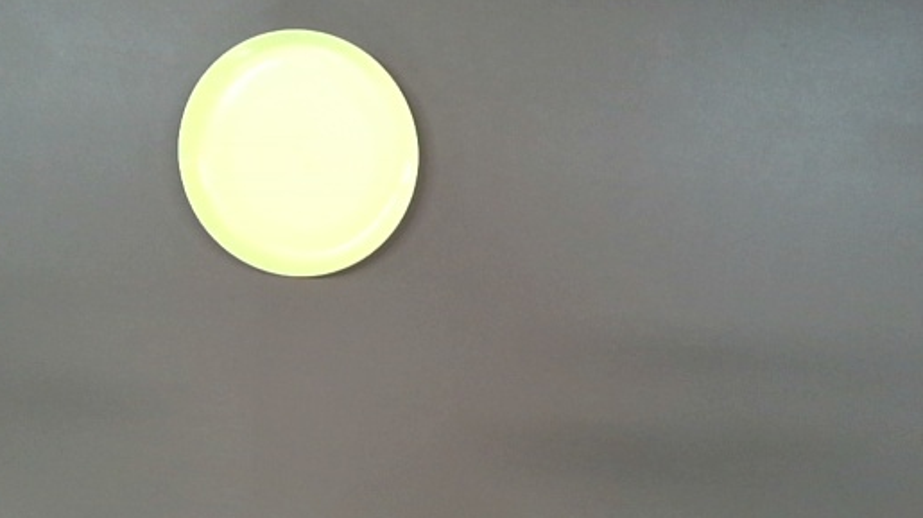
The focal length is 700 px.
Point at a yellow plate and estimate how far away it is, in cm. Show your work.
Location: (296, 133)
Opposite edges: (211, 65), (385, 239)
Size in the image = sqrt((385 - 211)^2 + (239 - 65)^2) = 246 px
Actual size ≈ 18.7 cm
Distance = focal length * actual size / size in the image = 700 * 18.7 / 246 = 53.2 cm
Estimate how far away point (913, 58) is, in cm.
52.0
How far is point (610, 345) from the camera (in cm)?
57.8
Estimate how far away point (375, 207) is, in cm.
55.3
